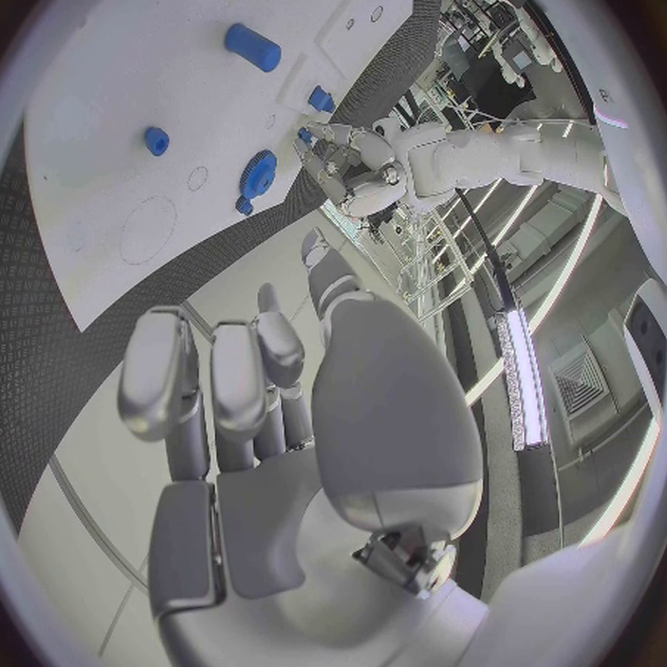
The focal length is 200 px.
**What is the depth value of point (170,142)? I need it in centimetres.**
9.0 cm

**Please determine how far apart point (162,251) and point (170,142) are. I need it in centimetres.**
11.1 cm

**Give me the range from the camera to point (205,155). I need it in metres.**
0.133 m

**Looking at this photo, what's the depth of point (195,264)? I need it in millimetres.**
250 mm

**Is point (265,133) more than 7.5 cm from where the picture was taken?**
yes

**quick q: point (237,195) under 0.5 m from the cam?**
yes

